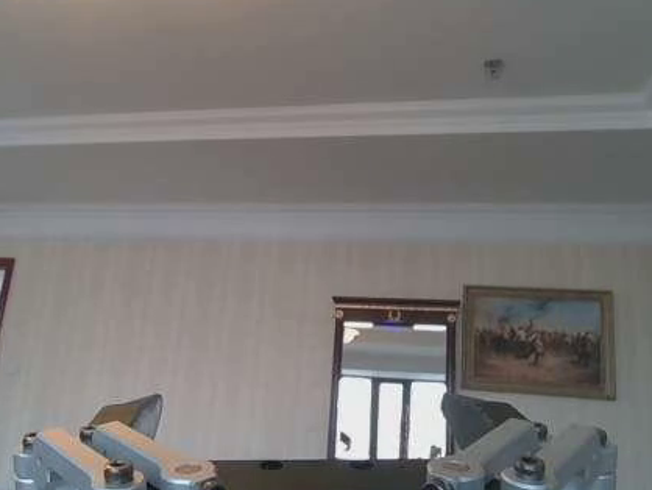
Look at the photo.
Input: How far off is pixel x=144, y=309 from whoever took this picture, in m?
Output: 3.835 metres
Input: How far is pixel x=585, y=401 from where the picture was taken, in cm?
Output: 331.6 centimetres
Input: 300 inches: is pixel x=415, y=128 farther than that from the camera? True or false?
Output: false
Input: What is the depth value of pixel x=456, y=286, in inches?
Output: 141.7 inches
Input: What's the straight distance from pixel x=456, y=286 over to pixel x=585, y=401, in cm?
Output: 89.5 centimetres
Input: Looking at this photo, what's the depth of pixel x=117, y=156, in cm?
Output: 329.6 centimetres
